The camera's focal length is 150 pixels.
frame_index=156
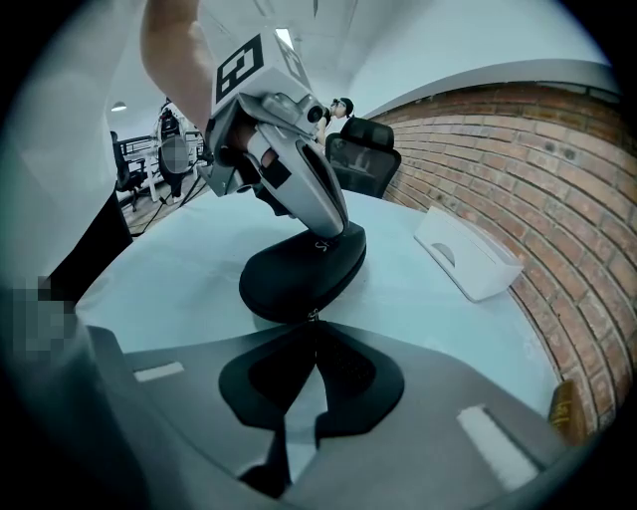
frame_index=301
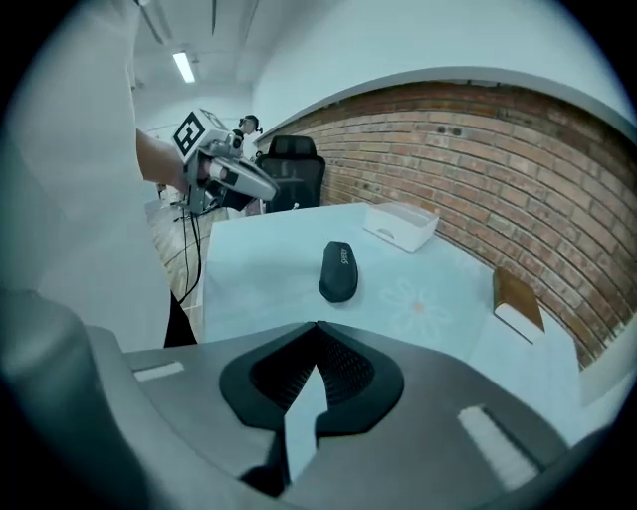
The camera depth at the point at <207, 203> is 196mm.
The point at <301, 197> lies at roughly 1090mm from the camera.
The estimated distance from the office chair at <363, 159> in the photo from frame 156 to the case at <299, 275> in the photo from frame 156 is 1003mm.
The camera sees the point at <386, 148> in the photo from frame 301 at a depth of 688mm.
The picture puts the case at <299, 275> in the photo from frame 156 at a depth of 97mm.
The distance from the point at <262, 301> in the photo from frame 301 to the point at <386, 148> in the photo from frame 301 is 897mm.
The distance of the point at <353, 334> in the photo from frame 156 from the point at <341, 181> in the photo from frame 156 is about 985mm.
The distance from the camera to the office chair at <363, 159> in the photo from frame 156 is 852mm.
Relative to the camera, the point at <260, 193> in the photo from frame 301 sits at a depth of 194mm.
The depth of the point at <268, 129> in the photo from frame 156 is 85mm.
